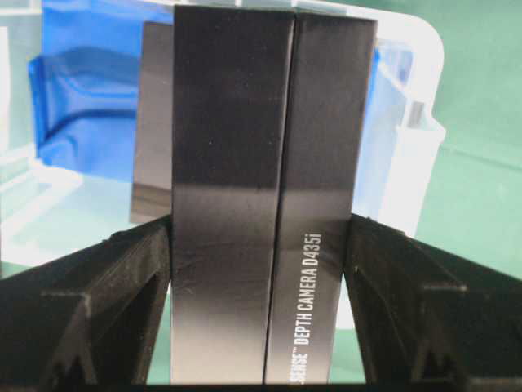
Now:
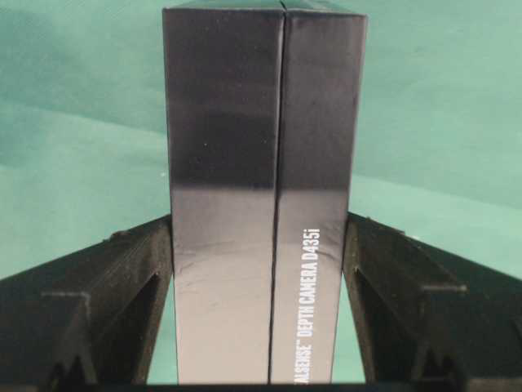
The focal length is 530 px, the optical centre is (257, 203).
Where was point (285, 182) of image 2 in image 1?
moved
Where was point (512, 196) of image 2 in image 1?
hidden
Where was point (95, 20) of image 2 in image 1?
hidden
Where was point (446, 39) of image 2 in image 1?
hidden
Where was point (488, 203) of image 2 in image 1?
hidden
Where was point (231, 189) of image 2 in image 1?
moved
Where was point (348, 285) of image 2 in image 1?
on the gripper
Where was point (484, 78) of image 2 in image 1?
hidden
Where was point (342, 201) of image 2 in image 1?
moved
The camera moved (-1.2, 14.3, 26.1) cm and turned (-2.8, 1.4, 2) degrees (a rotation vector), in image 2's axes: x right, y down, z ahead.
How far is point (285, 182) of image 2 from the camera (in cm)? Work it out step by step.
Same point in image 1: it moved, so can't triangulate
Depth by eye ≈ 13.8 cm
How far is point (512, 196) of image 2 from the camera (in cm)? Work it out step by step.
Same point in image 1: hidden, so can't triangulate
Depth by eye ≈ 28.3 cm
